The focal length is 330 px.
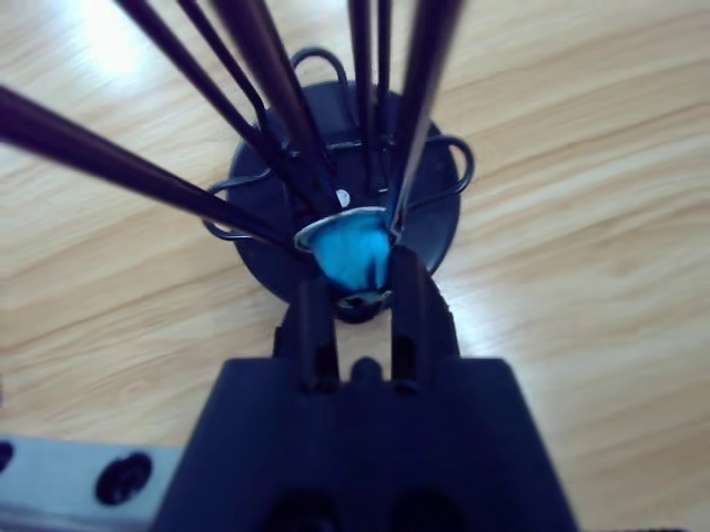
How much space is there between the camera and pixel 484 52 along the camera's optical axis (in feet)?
0.516

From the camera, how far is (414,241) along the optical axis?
154mm

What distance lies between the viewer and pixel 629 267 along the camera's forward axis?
0.506 feet

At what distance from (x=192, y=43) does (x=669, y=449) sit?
1.020 feet

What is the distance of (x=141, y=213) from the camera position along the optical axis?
0.556 ft

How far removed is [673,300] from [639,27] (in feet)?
0.437

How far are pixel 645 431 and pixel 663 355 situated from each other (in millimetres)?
38

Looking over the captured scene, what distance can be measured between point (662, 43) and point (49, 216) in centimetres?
32.4

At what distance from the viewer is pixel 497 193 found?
0.158m

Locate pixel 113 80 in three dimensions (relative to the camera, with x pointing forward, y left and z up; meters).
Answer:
(0.169, 0.131, 0.106)

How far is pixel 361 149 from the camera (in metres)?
0.152

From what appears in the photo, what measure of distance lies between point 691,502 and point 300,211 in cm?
23.9

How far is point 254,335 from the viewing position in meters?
0.167

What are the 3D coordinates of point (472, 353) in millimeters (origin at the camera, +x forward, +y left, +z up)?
(160, -52, -34)

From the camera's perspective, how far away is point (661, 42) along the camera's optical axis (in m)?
0.151

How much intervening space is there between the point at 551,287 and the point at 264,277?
0.138 meters

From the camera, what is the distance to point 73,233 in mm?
172

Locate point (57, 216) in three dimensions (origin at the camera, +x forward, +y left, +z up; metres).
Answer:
(0.173, 0.164, 0.035)
